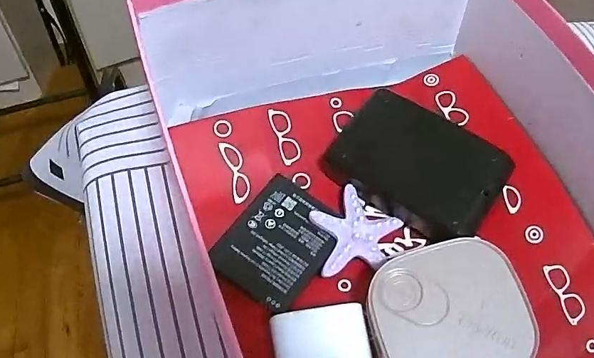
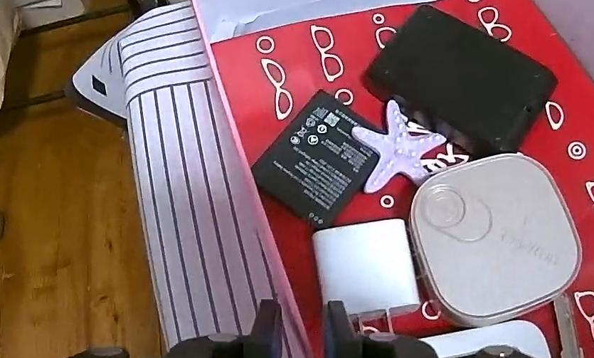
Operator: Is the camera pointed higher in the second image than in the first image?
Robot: No
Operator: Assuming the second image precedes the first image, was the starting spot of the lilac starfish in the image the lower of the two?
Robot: No
